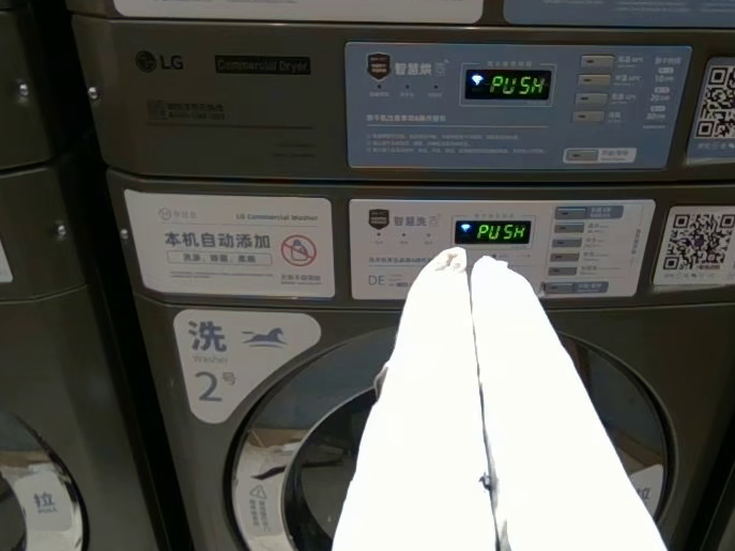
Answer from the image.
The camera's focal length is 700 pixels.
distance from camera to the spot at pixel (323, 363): 0.736 m
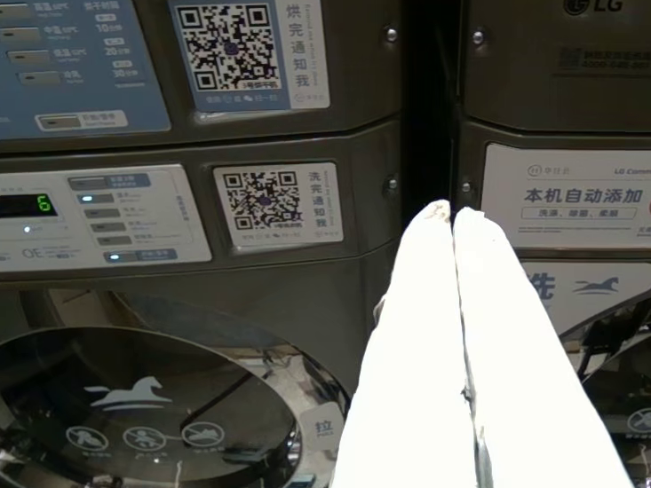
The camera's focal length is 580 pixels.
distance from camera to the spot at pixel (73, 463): 0.815 m
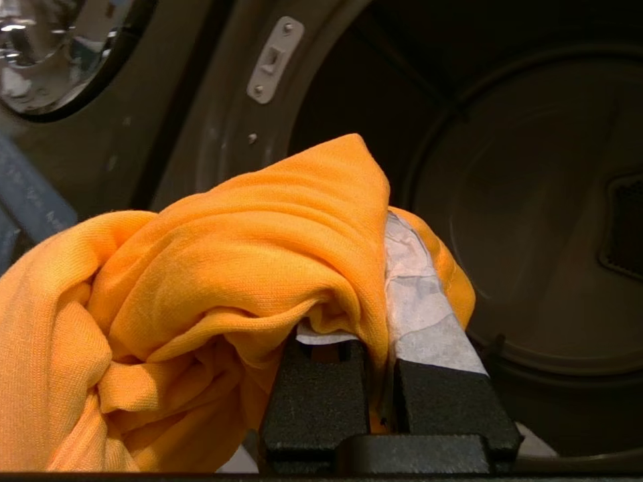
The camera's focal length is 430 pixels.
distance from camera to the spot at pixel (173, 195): 0.461 m
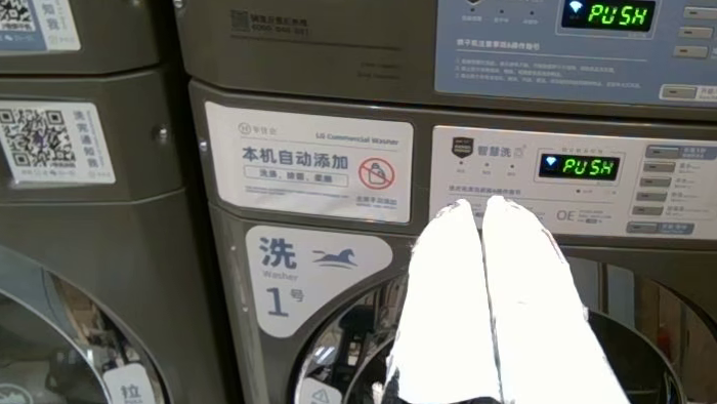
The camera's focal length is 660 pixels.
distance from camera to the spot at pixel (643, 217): 0.602 m
